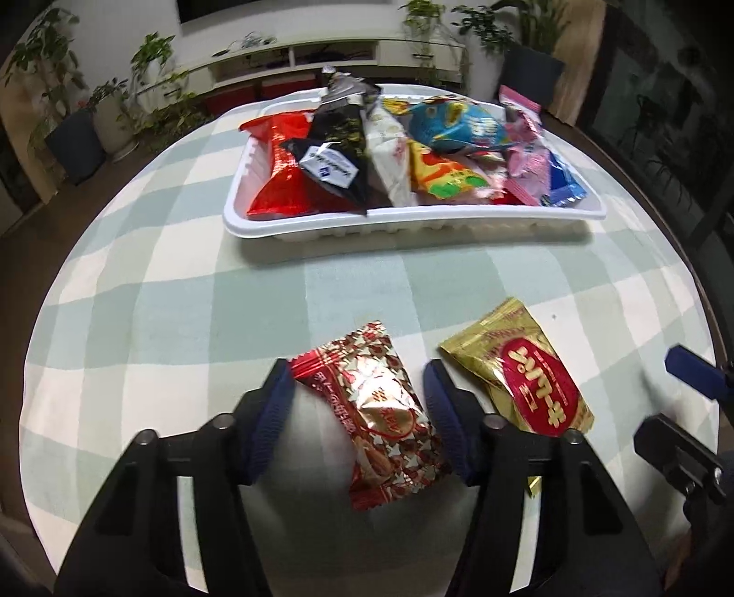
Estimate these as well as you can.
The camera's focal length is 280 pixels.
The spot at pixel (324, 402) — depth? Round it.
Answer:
about 11 centimeters
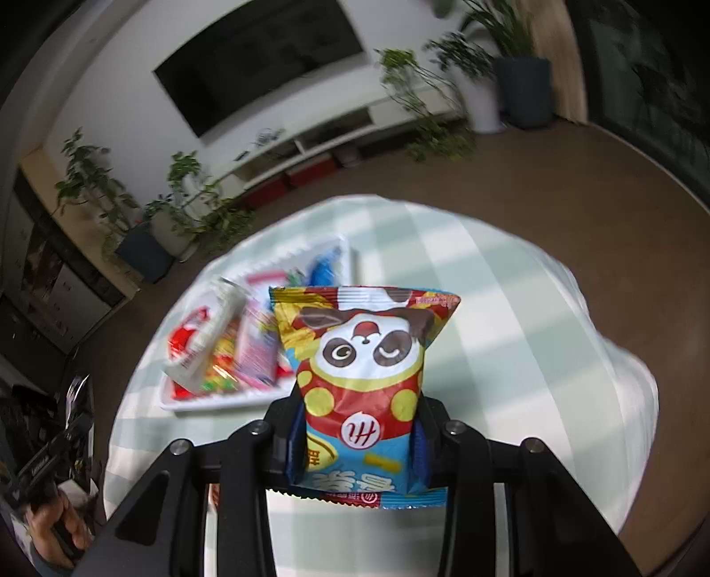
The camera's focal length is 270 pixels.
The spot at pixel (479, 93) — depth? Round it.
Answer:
about 113 centimeters
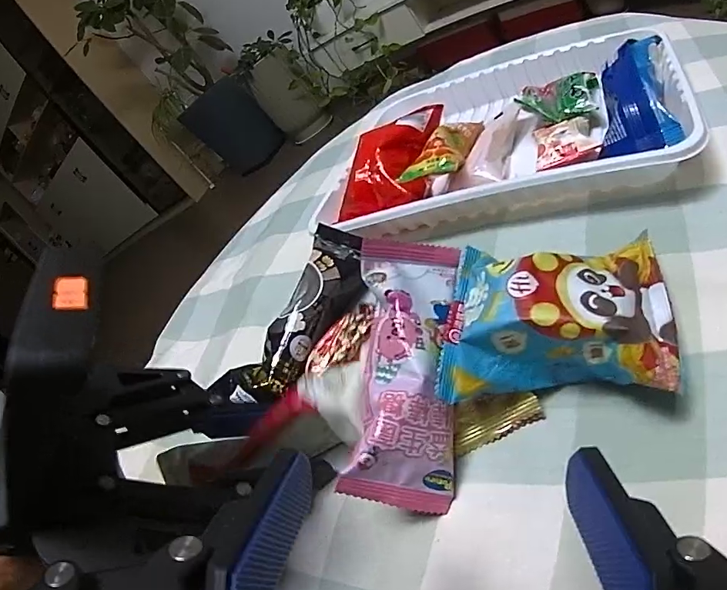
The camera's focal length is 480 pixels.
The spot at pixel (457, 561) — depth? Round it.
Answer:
about 15 centimeters
